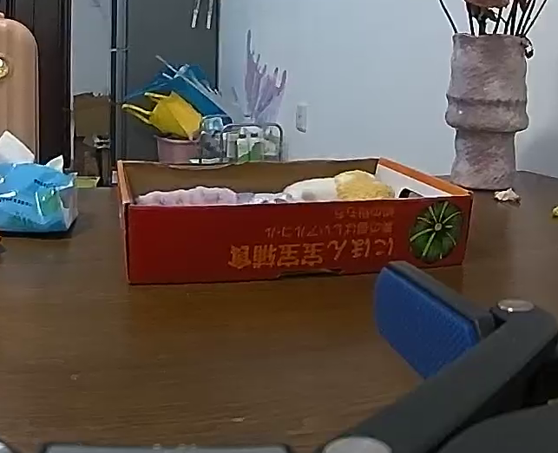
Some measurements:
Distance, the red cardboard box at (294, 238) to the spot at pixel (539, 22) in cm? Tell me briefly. Roughly 82.5 centimetres in a straight line.
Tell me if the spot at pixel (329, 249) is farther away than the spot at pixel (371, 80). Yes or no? No.
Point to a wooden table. (173, 355)
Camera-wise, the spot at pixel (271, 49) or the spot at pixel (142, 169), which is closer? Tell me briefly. The spot at pixel (142, 169) is in front.
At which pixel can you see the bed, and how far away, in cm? I can't find the bed in this picture.
